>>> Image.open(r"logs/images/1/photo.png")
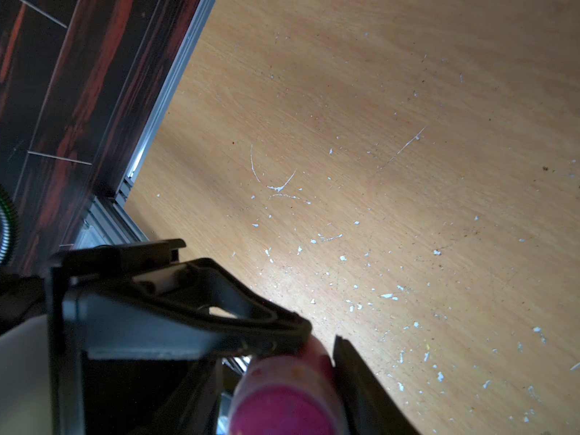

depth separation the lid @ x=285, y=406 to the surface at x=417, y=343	10.3 inches
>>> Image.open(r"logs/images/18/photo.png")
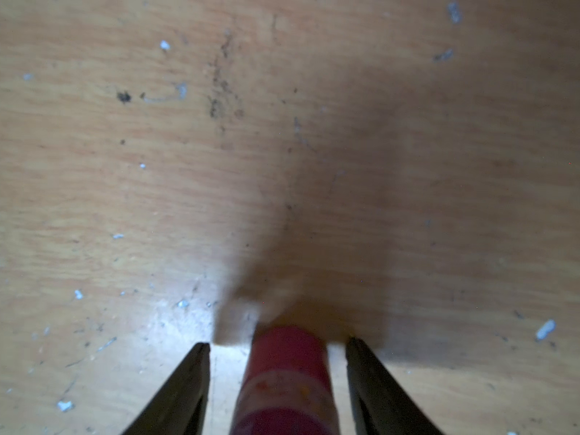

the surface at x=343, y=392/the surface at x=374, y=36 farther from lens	the surface at x=343, y=392
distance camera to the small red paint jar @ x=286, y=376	2.9 inches
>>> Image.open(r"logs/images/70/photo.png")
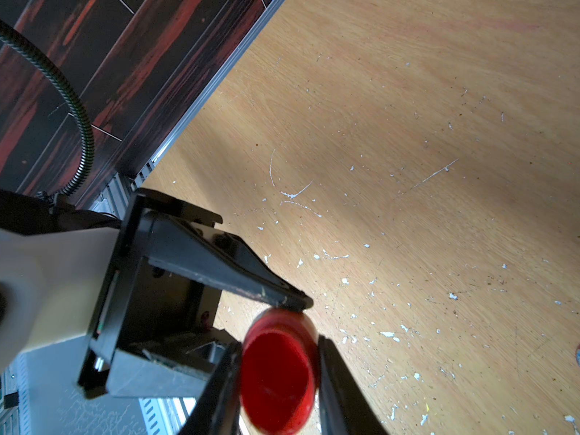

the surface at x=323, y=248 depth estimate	13.8 inches
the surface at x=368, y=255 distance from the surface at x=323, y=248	2.3 inches
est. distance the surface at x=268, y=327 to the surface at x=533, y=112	14.8 inches
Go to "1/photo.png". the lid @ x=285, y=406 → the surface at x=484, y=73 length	15.4 inches
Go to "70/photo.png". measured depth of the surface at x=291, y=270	14.2 inches
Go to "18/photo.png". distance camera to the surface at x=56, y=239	3.5 inches
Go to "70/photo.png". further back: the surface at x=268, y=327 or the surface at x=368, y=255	the surface at x=368, y=255
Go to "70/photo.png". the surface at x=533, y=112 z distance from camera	11.5 inches
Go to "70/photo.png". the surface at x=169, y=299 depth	5.0 inches
